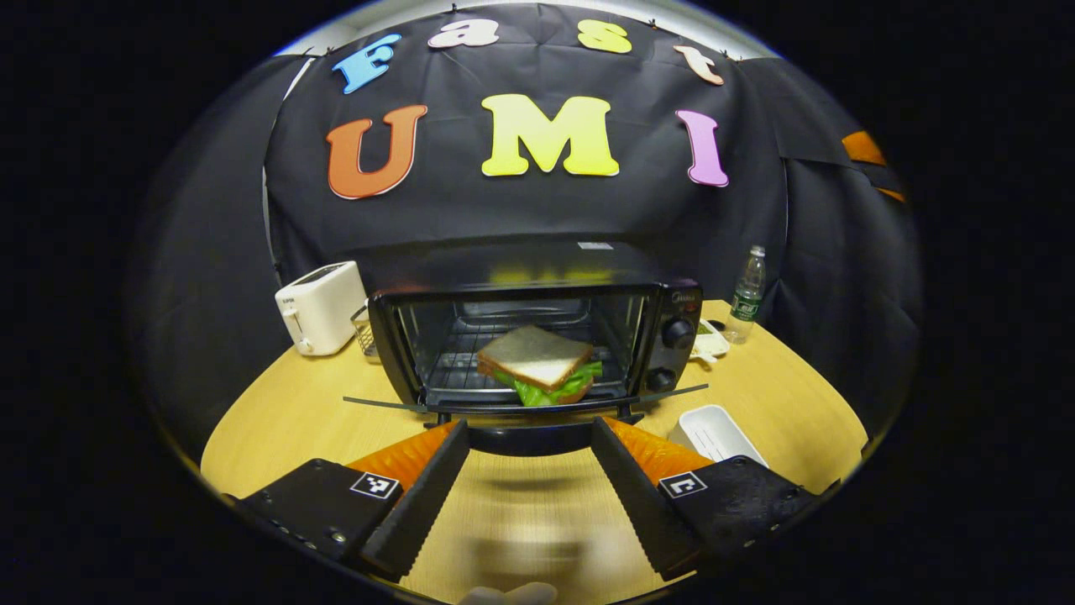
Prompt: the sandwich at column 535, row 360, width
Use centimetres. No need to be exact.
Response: 13 cm

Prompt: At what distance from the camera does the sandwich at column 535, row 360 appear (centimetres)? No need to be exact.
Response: 28 cm

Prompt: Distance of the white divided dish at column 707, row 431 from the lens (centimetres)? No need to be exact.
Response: 24 cm

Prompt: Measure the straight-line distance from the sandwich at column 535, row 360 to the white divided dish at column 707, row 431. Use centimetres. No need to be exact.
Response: 24 cm

